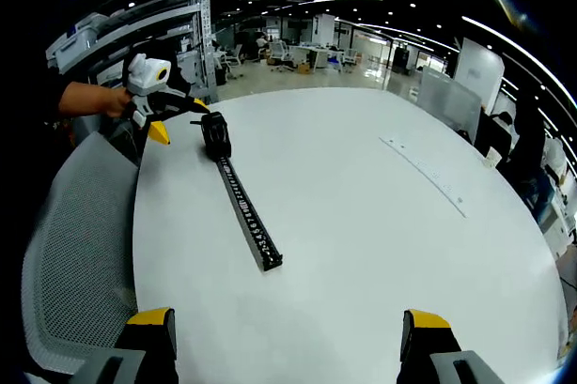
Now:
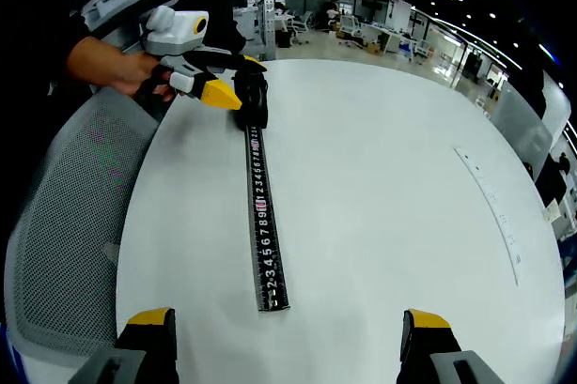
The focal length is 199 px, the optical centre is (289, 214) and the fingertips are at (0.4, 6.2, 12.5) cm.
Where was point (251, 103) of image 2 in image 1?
[219, 139]
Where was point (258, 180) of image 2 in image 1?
[236, 193]
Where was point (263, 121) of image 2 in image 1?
[228, 152]
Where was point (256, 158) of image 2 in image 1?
[230, 177]
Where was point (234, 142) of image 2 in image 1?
[209, 170]
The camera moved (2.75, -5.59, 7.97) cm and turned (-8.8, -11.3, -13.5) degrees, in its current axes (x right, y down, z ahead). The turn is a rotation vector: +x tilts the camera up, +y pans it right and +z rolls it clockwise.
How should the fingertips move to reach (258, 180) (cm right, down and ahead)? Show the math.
In image 1: (236, 193)
Lens distortion: small
Corrected for the turn = (236, 193) rotated by (8.8, 11.3, 13.5) degrees = (285, 155)
Shift in x = 285 - 258 = 27 px
Pixels from centre = 285 - 289 = -4 px
Depth = (focal length * move right - pixels from centre * move ahead) / shift = (199 * 2.75 - (-4) * 7.97) / 27 = (547.25 - (-31.88)) / 27 = 579.13 / 27 = 21.4 cm
Right of the camera = (x - centre x) * depth / focal length = (258 - 289) * 21.4 / 199 = -3.3 cm
Down from the camera = (y - centre y) * depth / focal length = (180 - 214) * 21.4 / 199 = -3.7 cm
From the fingertips = (right, down, depth) - fingertips = (-3.3, -3.7, 21.4) - (0.4, 6.2, 12.5) = (-3.7, -9.9, 8.9) cm
Between the fingers? no
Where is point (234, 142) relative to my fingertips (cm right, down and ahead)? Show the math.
In image 1: (209, 170)
Lens distortion: small
Corrected for the turn = (209, 170) rotated by (8.8, 11.3, 13.5) degrees = (264, 127)
Shift in x = 264 - 234 = 30 px
Pixels from centre = 264 - 289 = -25 px
Depth = (focal length * move right - pixels from centre * move ahead) / shift = (199 * 2.75 - (-25) * 7.97) / 30 = (547.25 - (-199.25)) / 30 = 746.5 / 30 = 24.9 cm
Right of the camera ~ -7.4 cm
Down from the camera ~ -9.7 cm
From the fingertips = (right, down, depth) - fingertips = (-7.4, -9.7, 24.9) - (0.4, 6.2, 12.5) = (-7.8, -15.9, 12.4) cm
Between the fingers? no
